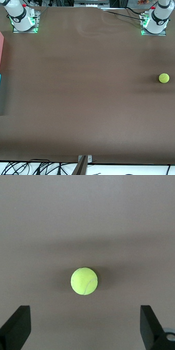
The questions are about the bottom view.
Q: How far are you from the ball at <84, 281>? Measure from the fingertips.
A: about 30.8 centimeters
